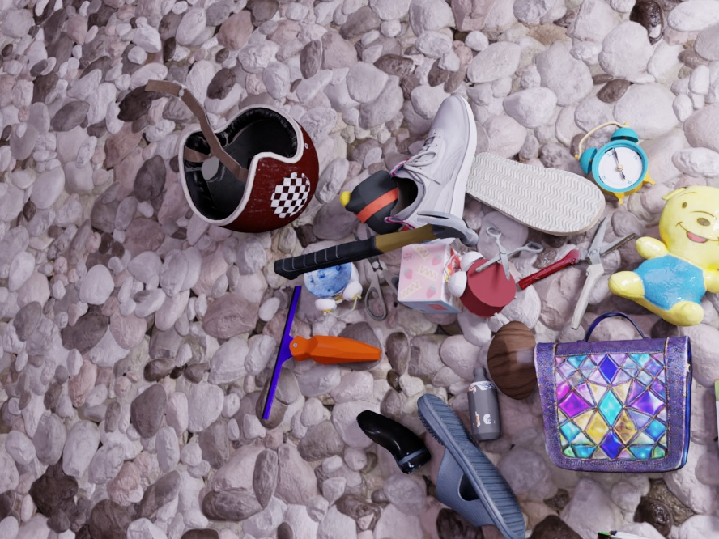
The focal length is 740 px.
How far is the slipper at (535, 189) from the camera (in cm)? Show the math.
Edges: (468, 180), (603, 213)
Actual size parallel to the image plane ≈ 22.5 cm
Size in the image = √((603 - 468)² + (213 - 180)²) = 139 px
Depth = focal length · actual size / size in the image = 740 · 22.5 / 139 = 119.8 cm
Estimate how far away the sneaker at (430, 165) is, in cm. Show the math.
Edges: (461, 96), (462, 243)
Actual size parallel to the image plane ≈ 24.2 cm
Size in the image = √((462 - 461)² + (243 - 96)²) = 147 px
Depth = focal length · actual size / size in the image = 740 · 24.2 / 147 = 121.8 cm
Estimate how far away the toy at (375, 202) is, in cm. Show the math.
Edges: (364, 179), (396, 231)
Actual size parallel to the image plane ≈ 10.5 cm
Size in the image = √((396 - 364)² + (231 - 179)²) = 61 px
Depth = focal length · actual size / size in the image = 740 · 10.5 / 61 = 127.4 cm
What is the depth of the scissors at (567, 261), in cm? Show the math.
Edges: (636, 234), (572, 317)
Actual size parallel to the image plane ≈ 16.0 cm
Size in the image = √((636 - 572)² + (317 - 234)²) = 105 px
Depth = focal length · actual size / size in the image = 740 · 16.0 / 105 = 112.8 cm
